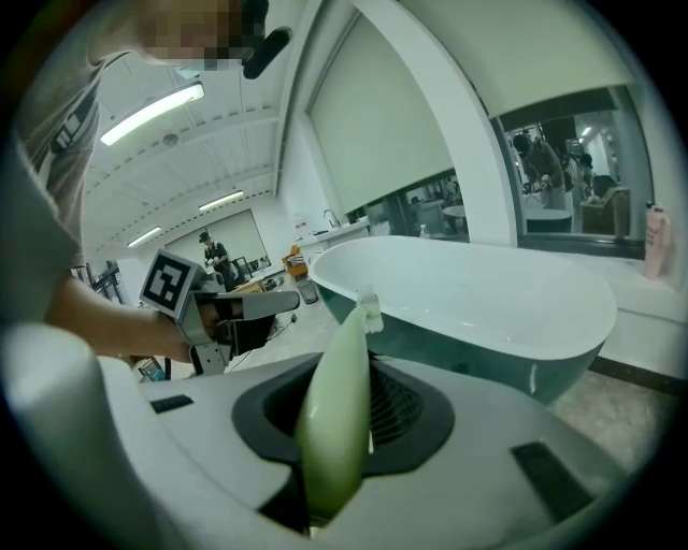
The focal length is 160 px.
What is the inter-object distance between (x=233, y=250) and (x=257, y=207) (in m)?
1.670

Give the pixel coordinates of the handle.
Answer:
(334, 413)

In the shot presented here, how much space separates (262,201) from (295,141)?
364.0 centimetres

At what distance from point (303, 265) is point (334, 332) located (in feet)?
7.571

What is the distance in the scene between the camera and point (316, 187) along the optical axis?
2000 mm

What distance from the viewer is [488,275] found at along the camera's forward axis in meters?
0.594

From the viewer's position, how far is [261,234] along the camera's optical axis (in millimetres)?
5131

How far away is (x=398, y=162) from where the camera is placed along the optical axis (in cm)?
99.6

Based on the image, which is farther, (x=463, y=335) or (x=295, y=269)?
(x=295, y=269)

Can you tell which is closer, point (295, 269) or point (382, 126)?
point (382, 126)

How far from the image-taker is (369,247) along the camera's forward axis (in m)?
1.122

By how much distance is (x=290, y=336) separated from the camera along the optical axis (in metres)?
1.453

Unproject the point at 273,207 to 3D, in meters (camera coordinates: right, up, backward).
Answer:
(-2.467, 2.208, -5.128)

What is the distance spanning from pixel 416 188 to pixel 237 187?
4418mm

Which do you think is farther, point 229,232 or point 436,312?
point 229,232

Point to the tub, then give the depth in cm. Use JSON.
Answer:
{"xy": [484, 306], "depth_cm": 62.6}

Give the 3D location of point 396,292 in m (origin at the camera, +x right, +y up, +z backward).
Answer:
(0.332, -0.138, -1.020)

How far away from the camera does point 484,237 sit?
61.3 cm

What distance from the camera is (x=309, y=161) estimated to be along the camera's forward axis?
1873mm
